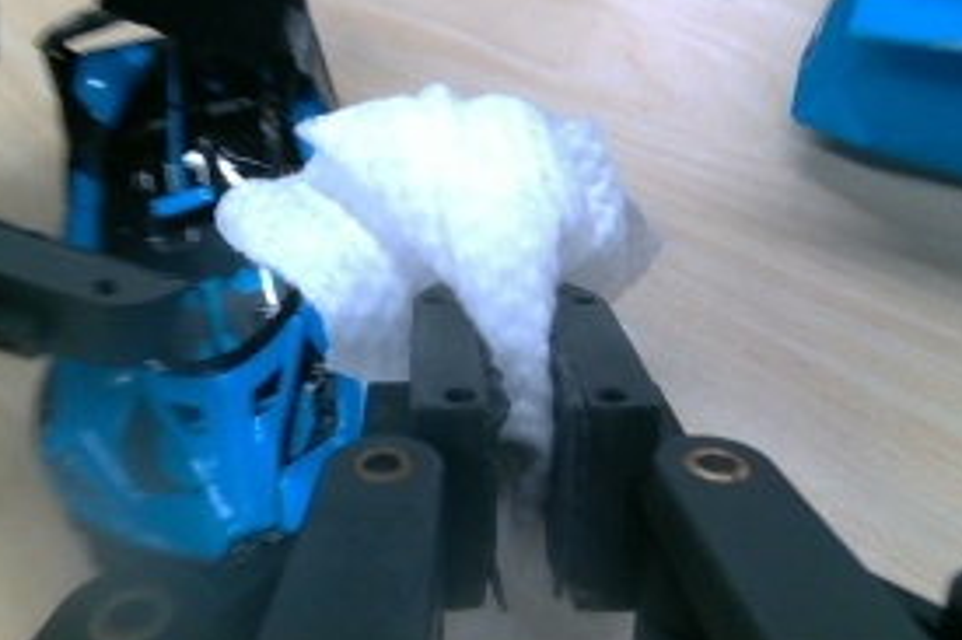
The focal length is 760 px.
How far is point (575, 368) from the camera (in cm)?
7.6
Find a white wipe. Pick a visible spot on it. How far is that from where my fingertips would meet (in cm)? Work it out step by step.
Where the fingertips would meet: at (494, 354), depth ≈ 11.2 cm
White wipe: at (456, 194), depth ≈ 9.1 cm
Ahead = object depth − fingertip depth = 9.1 − 11.2 = -2.1 cm
Right of the fingertips ≈ -0.6 cm
Down from the fingertips ≈ -2.1 cm
Total distance = √(ahead² + right² + down²) = √((-2.1)² + (-0.6)² + (-2.1)²) = 3.0 cm
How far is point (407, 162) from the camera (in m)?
0.094
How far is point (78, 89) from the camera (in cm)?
17.7
